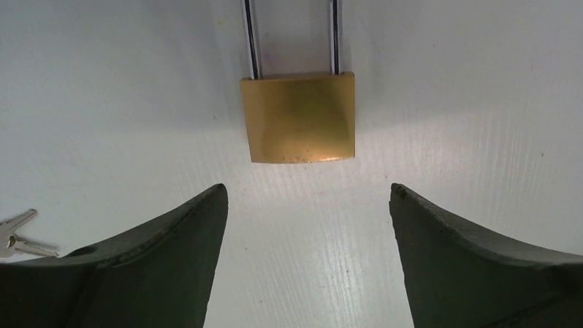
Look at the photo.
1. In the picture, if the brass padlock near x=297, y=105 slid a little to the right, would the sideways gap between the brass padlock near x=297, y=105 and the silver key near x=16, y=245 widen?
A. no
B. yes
B
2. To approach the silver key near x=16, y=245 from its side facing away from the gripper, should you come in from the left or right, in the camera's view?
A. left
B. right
A
